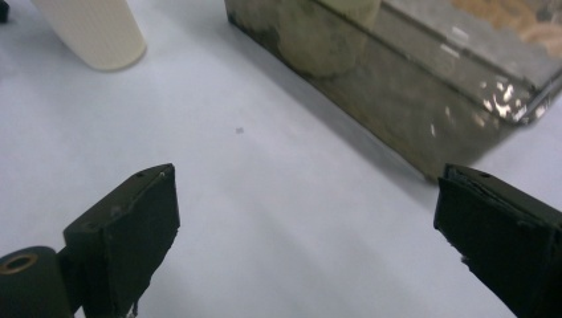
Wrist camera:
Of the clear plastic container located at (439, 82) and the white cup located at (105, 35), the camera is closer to the clear plastic container.
